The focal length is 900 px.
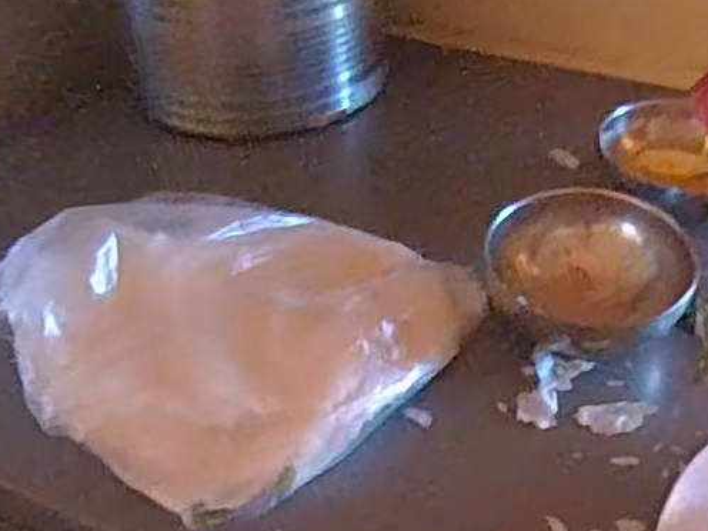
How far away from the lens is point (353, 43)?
27.81 inches

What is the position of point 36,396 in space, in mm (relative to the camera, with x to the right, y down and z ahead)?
(-162, 67, 466)

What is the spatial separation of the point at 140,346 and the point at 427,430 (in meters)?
0.156

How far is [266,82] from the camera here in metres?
0.687

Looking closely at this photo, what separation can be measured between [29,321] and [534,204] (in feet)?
0.923

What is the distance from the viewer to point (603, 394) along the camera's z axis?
483 millimetres

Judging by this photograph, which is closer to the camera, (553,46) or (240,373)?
(240,373)

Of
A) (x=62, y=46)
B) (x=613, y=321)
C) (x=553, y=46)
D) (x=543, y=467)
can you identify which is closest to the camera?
(x=543, y=467)

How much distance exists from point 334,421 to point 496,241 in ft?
0.476

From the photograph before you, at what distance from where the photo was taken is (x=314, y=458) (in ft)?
1.479

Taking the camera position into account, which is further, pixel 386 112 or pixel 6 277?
pixel 386 112

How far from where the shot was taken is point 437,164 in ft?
2.426

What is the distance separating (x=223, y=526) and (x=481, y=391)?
0.504ft

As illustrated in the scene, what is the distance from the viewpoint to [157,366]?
46.3cm

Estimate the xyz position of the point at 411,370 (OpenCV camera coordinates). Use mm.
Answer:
(31, 55, 476)

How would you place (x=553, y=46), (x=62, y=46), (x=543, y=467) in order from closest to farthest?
(x=543, y=467) → (x=62, y=46) → (x=553, y=46)

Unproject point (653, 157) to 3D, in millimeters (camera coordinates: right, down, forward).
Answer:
(201, -73, 601)

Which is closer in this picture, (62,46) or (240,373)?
(240,373)

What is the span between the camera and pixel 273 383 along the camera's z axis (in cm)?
47.2

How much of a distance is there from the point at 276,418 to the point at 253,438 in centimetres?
1.6

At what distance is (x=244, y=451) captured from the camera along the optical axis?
17.90 inches

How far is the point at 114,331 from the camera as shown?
0.474 m

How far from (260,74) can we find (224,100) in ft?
0.110
